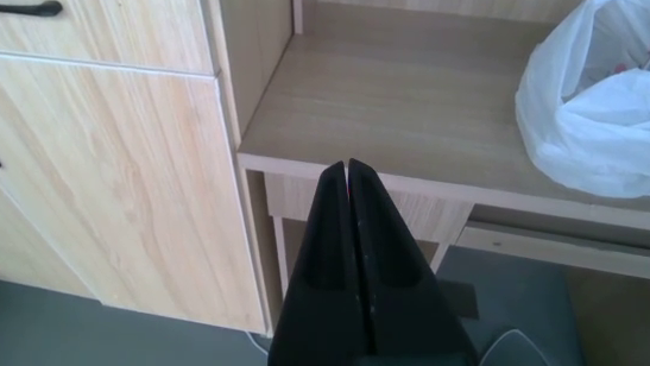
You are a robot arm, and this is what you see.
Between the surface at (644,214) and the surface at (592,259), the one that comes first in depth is the surface at (644,214).
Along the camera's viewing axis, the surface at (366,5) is 29.9 in out.
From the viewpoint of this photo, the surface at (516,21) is 29.0 in away.
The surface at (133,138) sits 20.0 in from the camera.
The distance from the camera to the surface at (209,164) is 20.8 in.
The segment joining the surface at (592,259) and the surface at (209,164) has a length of 21.9 in.
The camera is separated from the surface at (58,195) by 24.3 in.
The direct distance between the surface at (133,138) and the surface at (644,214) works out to 25.2 in.
